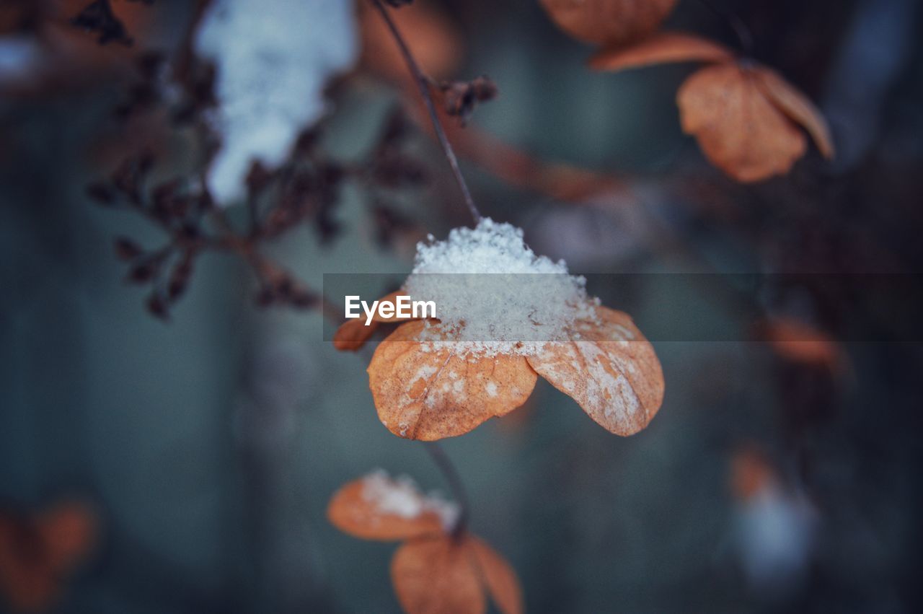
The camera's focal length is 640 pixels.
Q: Using depth, how far is the orange leaf at (442, 386) from the point at (497, 257)? A rough figure will do.
A: Approximately 0.02 metres.
Q: Using depth, how far is the point at (641, 19) from the point at (461, 351)? A rough figure will do.
A: Approximately 0.06 metres.
Q: Using depth, how far is the point at (601, 366) from the lower dried leaf cluster at (508, 380)? A rough figure will do.
A: Approximately 0.01 metres.
Q: Camera distance of the point at (461, 351)? A rough figure will do.
A: Its depth is about 0.07 metres.
Q: depth of the lower dried leaf cluster at (508, 380)
A rough figure will do.
A: About 0.07 metres.
Q: i need the depth for the orange leaf at (442, 386)
A rough figure will do.
A: The orange leaf at (442, 386) sits about 0.07 metres away.
